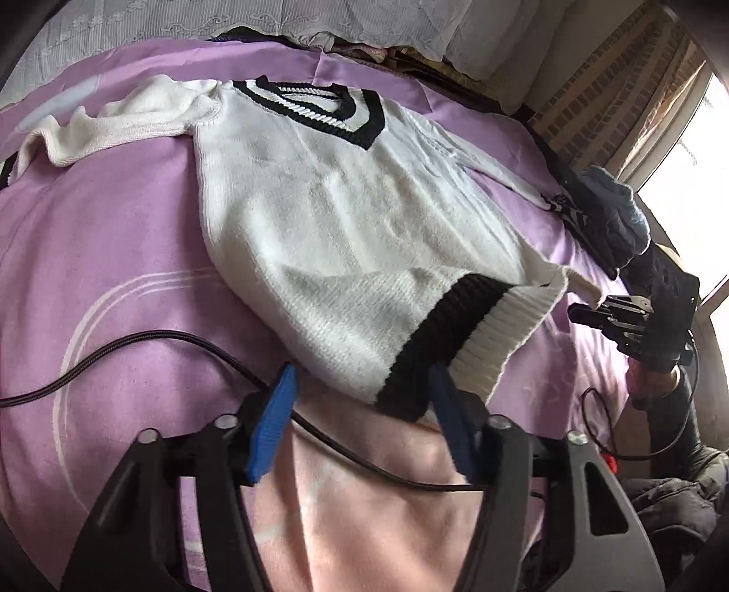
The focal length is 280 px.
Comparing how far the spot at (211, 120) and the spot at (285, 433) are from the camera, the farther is the spot at (211, 120).
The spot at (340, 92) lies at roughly 0.365 m from the camera.
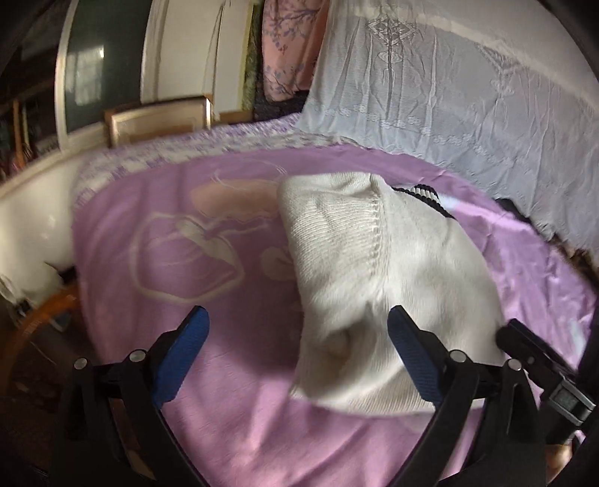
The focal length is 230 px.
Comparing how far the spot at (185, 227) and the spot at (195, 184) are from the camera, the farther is the spot at (195, 184).
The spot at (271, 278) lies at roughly 0.225 m from the camera.
